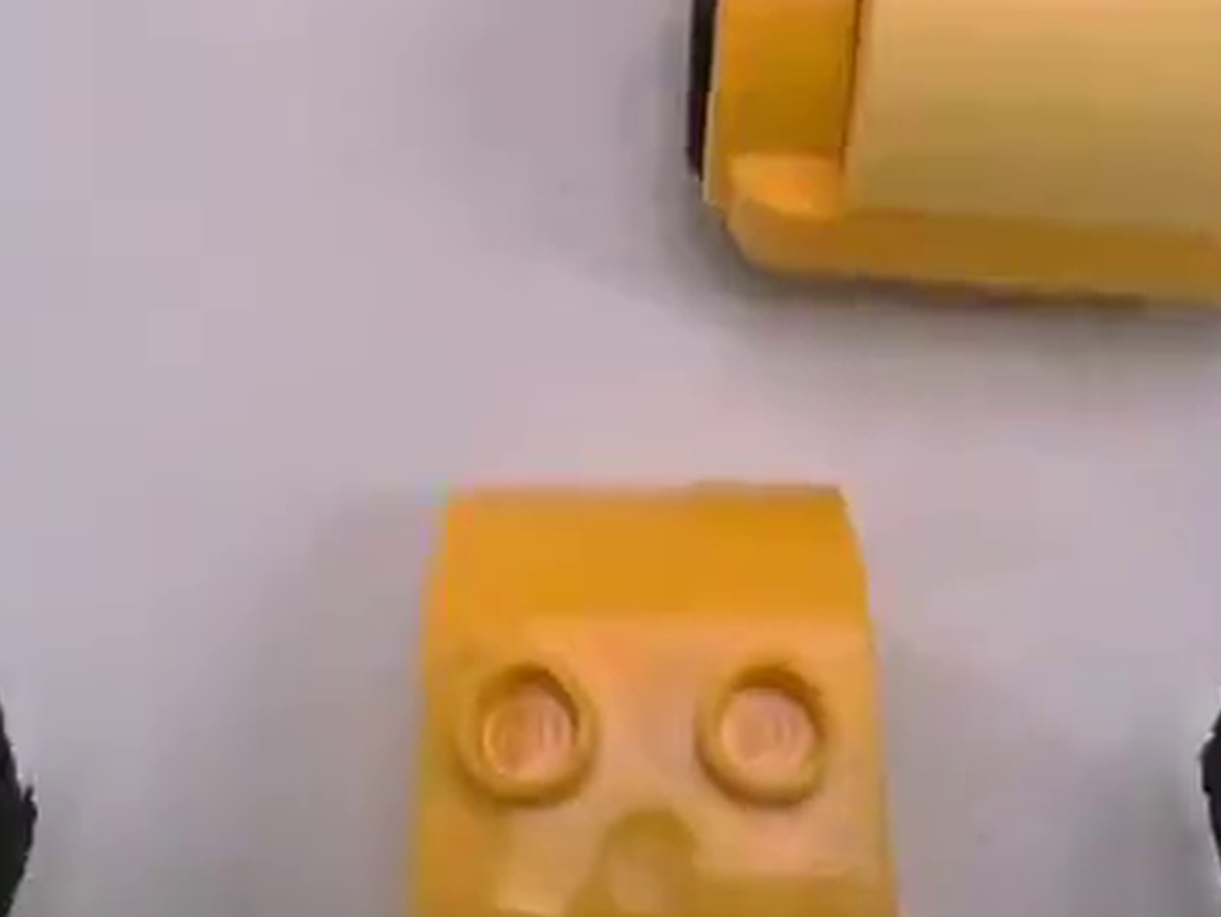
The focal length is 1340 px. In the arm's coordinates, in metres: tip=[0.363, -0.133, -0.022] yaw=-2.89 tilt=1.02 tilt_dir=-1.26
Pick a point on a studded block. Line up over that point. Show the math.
Studded block: at (653, 806)
Going straight down, the gripper lands at: (619, 751)
Gap right in the image ≈ 0.003 m
Gap up in the image ≈ -0.005 m
Image right, in the arm's axes = (cos(yaw), sin(yaw)) = (cos(-2.89), sin(-2.89)) = (-0.969, -0.249)
Image up, in the arm's axes = (-sin(yaw), cos(yaw)) = (0.249, -0.969)
Move = gap right × image right + gap up × image up = 0.003 × (-0.969, -0.249) + (-0.005) × (0.249, -0.969) = (-0.004, 0.004) m
New position = tip + move = (0.363, -0.133) + (-0.004, 0.004) = (0.359, -0.129) m
Distance to move = √((-0.004)² + 0.004²) = 0.006 m
Lined up before moving (within 0.02 m)? 0.006 < 0.02, so yes
